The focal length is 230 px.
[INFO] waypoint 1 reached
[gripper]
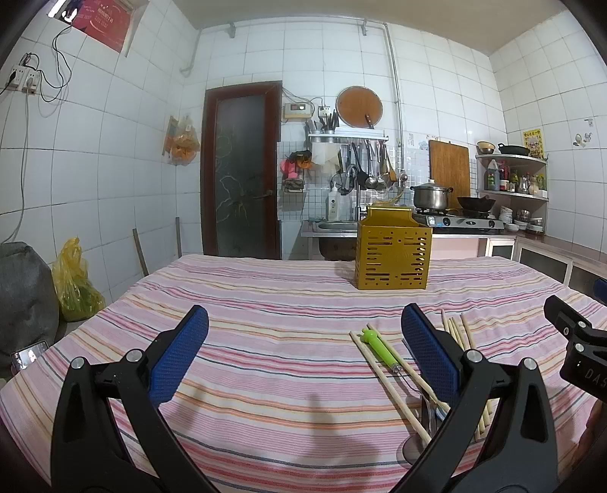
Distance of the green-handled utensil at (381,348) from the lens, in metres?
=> 0.249
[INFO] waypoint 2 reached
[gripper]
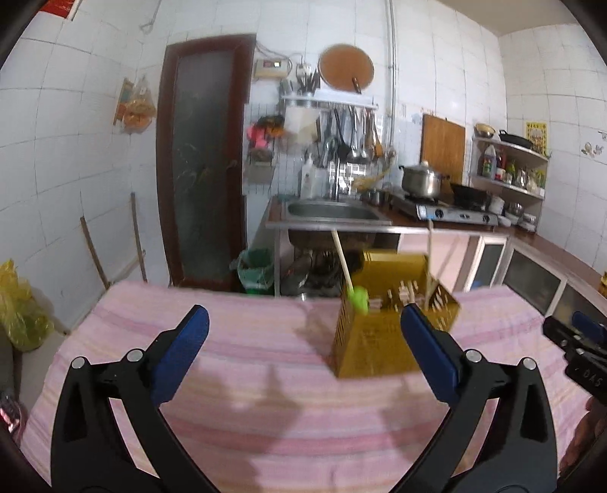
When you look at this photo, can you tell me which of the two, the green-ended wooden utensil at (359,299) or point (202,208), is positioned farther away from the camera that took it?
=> point (202,208)
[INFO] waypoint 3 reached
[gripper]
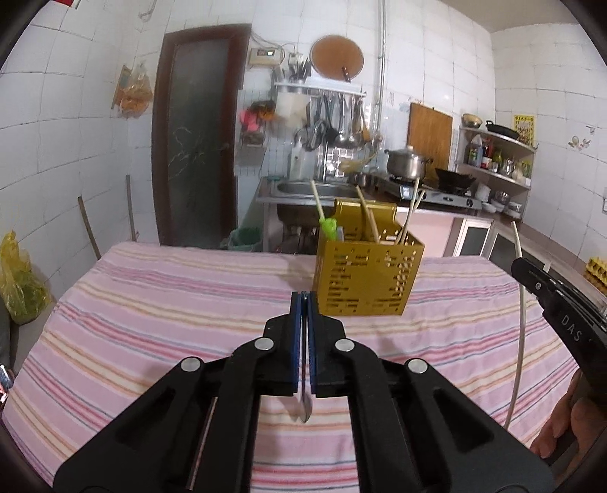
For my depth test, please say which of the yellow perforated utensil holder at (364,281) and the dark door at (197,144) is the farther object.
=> dark door
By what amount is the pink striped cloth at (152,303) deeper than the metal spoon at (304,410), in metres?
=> 0.110
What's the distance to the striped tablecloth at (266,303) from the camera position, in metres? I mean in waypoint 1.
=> 0.387
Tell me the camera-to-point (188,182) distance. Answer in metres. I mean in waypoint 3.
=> 1.492
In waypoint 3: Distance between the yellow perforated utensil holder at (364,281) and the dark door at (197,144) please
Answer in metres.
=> 1.514
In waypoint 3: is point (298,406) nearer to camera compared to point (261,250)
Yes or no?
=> yes
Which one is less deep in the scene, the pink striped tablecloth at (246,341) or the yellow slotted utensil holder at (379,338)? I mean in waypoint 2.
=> yellow slotted utensil holder
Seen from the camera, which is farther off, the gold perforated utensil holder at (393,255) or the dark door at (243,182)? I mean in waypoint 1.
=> dark door
